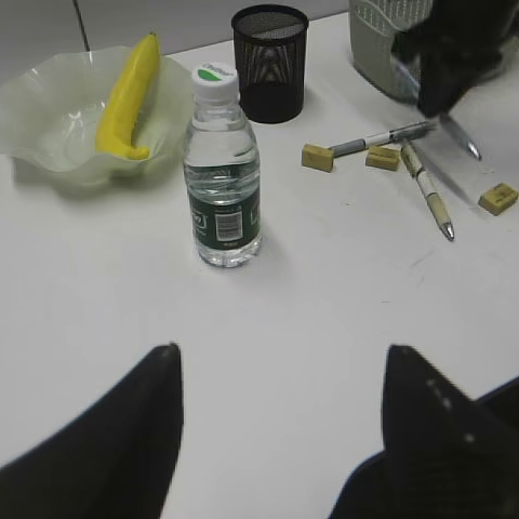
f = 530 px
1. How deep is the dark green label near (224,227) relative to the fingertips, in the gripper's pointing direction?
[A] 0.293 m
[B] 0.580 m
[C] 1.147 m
[A]
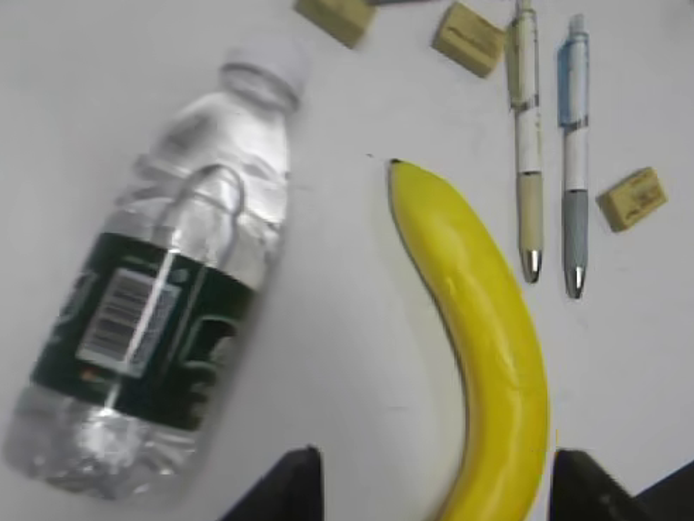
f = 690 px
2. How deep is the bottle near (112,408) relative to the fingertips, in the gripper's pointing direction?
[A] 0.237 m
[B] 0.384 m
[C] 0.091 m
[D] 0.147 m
[C]
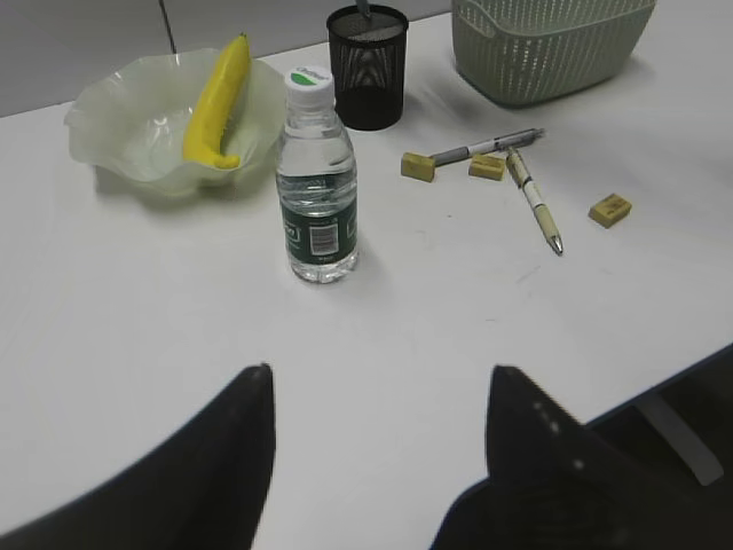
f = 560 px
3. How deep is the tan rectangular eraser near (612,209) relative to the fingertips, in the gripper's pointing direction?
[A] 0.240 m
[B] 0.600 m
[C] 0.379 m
[C]
